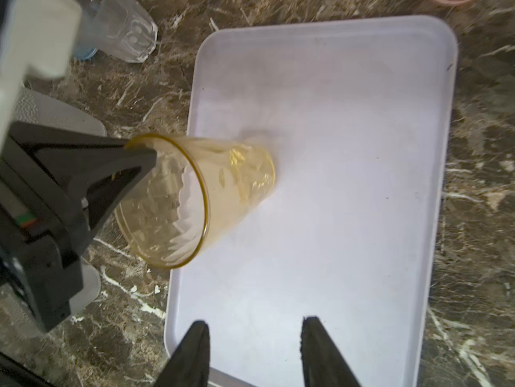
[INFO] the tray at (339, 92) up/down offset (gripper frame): 1.6 inches up
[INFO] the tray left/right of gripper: right
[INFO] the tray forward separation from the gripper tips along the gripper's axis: 8.7 inches
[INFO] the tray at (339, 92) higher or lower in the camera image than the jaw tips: higher
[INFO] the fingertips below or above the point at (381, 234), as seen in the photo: below
